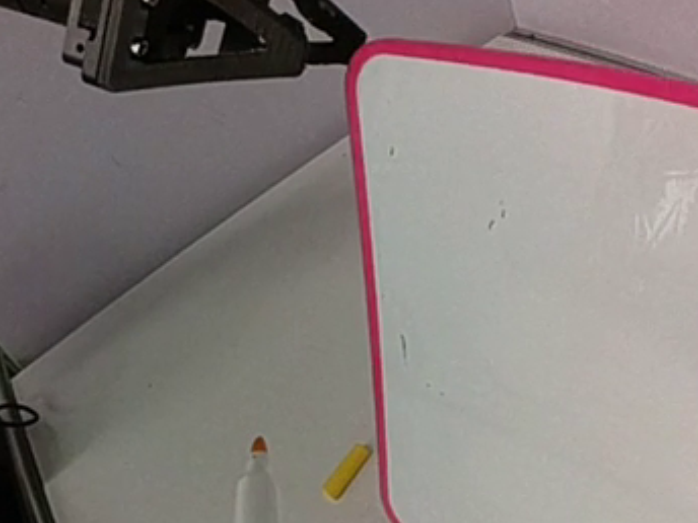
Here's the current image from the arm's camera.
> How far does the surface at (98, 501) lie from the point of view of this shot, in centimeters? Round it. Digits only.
51
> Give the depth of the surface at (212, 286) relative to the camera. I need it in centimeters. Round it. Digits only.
67
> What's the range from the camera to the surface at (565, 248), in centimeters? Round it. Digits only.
24
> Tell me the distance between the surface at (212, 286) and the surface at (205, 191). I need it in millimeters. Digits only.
131
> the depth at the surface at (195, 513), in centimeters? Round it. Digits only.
47
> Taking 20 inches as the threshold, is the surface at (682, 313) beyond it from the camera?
nope
